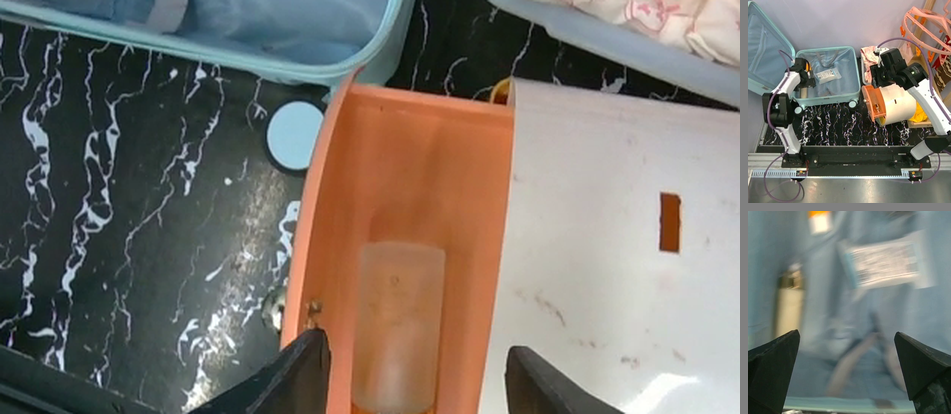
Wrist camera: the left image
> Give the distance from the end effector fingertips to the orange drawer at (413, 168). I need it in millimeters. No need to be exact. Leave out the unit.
120
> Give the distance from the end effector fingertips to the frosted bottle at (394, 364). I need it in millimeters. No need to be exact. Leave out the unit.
89
